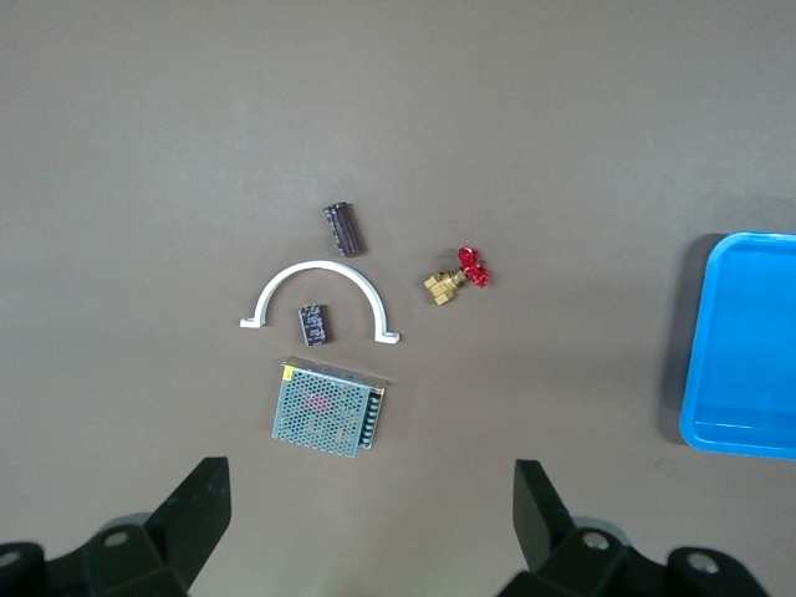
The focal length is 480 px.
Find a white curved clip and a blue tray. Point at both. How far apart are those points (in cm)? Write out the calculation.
White curved clip: pixel (386, 336), depth ≈ 59.3 cm
Blue tray: pixel (739, 404), depth ≈ 59.1 cm
Difference across the image ≈ 44.5 cm
Depth difference = 59.3 − 59.1 = 0.2 cm
Total distance = √(difference across the image² + depth difference²) = √(44.5² + 0.2²) = 44.5 cm
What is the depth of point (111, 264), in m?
0.63
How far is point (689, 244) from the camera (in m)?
0.57
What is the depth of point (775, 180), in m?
0.55
